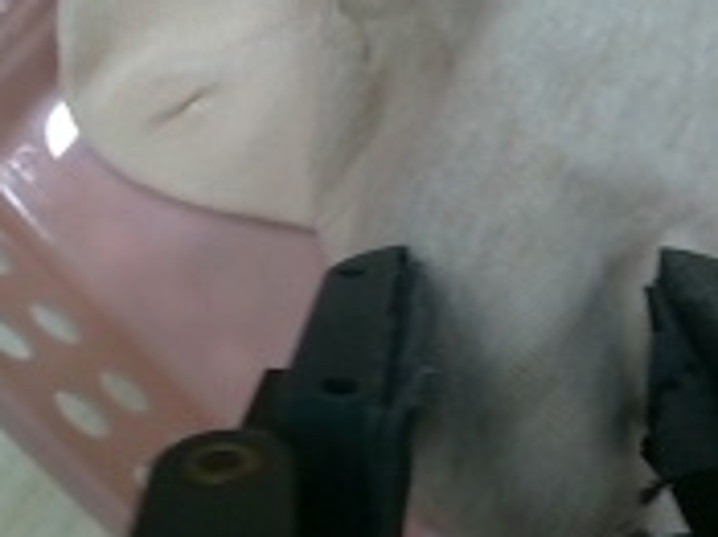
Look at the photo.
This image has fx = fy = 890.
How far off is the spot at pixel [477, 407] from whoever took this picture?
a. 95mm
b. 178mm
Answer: a.
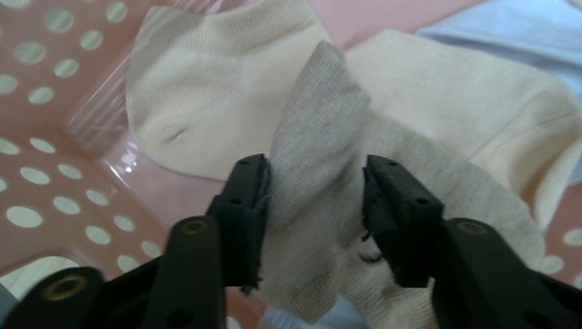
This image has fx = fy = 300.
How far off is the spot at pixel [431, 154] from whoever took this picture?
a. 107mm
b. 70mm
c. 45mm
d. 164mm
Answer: a.
